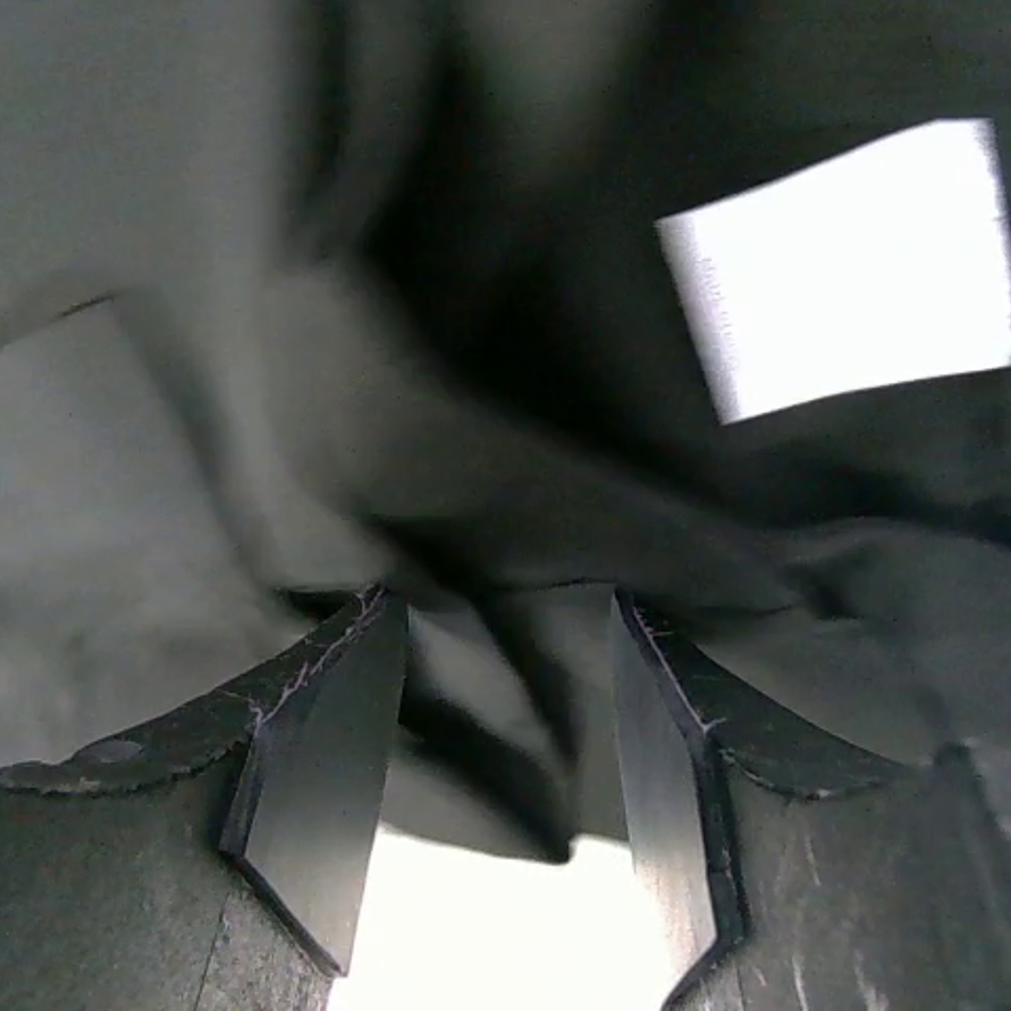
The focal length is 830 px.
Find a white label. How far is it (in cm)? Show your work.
Location: (851, 274)
Edge pixels: (684, 302), (1010, 236)
Size in pixels = √((1010 − 684)² + (302 − 236)²) = 333 px
Actual size ≈ 3.9 cm
Distance from the camera = focal length × actual size / size in pixels = 830 × 3.9 / 333 = 9.7 cm
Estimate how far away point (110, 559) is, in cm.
19.9
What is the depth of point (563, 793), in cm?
19.8
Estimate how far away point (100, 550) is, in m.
0.198
